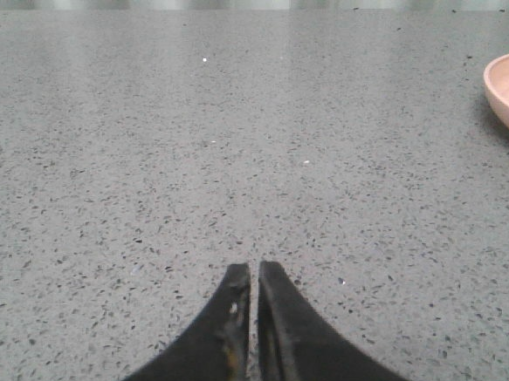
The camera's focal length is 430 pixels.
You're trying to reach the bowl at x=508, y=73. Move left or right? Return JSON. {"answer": "right"}
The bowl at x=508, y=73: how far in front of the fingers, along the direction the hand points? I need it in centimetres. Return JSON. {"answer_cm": 23.7}
